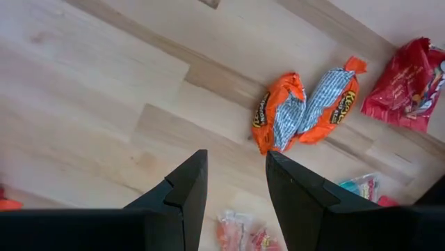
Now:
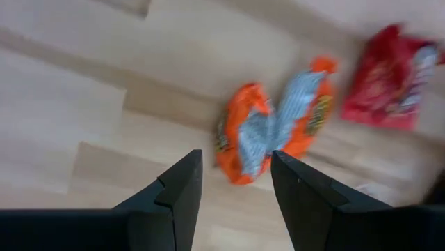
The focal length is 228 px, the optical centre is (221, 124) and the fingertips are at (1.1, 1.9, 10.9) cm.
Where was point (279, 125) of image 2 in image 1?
[308, 110]
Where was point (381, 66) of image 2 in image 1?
[404, 72]
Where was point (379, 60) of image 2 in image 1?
[404, 67]
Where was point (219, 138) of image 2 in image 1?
[258, 115]
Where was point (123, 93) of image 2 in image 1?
[188, 67]
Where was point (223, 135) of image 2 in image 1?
[261, 113]
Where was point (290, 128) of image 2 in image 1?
[318, 115]
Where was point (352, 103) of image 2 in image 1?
[374, 101]
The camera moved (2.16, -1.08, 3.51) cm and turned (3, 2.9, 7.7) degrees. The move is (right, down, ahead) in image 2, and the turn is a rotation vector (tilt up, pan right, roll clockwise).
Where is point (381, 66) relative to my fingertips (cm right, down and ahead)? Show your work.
Same point in image 1: (404, 72)
Lens distortion: small
Without the rotation = (404, 72) rotated by (-3, -2.9, -7.7) degrees = (376, 64)
Parallax in x = 376 - 381 = -5 px, too small to triangulate
Estimated depth: about 15.1 cm
Right of the camera: about 10.8 cm
Down from the camera: about -3.9 cm
Offset = (right, down, depth) - fingertips = (10.8, -3.9, 15.1) - (1.1, 1.9, 10.9) = (9.7, -5.8, 4.2) cm
Is that point where the fingertips would close? no
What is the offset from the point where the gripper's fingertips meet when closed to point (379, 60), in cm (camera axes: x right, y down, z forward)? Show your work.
Same point in image 1: (404, 67)
Lens distortion: small
Without the rotation = (404, 67) rotated by (-3, -2.9, -7.7) degrees = (376, 59)
Parallax in x = 376 - 379 = -3 px, too small to triangulate
Estimated depth: about 15.1 cm
Right of the camera = (x - centre x) * depth / focal length = (379 - 221) * 15.1 / 228 = 10.5 cm
Down from the camera = (y - centre y) * depth / focal length = (60 - 124) * 15.1 / 228 = -4.2 cm
Offset = (right, down, depth) - fingertips = (10.5, -4.2, 15.1) - (1.1, 1.9, 10.9) = (9.4, -6.1, 4.2) cm
Is that point where the fingertips would close? no
